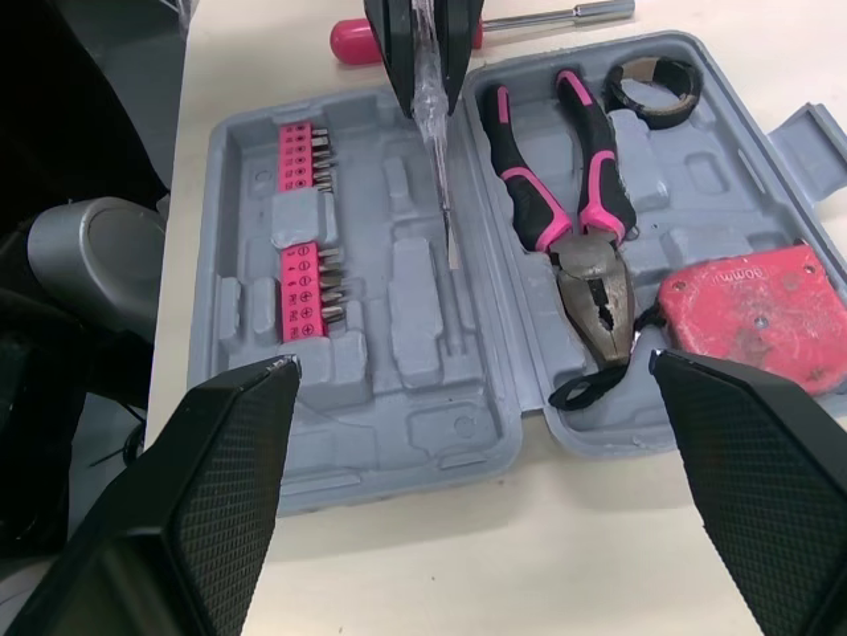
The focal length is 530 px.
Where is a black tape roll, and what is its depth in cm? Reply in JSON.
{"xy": [671, 73], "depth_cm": 25.3}
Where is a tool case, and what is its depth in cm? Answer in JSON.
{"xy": [418, 384], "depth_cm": 19.1}
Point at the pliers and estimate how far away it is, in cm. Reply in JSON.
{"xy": [592, 274], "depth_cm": 20.2}
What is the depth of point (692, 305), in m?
0.187
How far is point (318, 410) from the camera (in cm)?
19.7
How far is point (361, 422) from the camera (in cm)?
19.5
